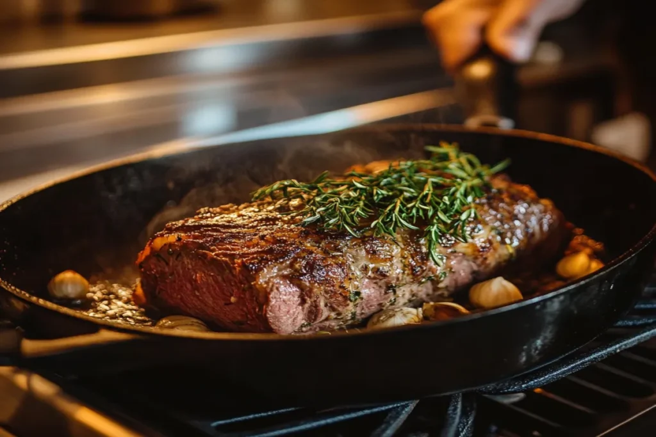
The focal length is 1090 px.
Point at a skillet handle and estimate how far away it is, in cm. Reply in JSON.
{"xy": [487, 90], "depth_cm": 63.1}
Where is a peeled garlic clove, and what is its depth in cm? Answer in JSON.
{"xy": [395, 318], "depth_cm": 47.1}
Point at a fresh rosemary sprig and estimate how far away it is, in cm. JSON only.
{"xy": [394, 197], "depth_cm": 51.2}
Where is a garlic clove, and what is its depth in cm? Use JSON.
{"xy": [494, 293], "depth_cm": 49.6}
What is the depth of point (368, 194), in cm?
51.2
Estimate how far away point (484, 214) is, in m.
0.529
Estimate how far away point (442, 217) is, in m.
0.497
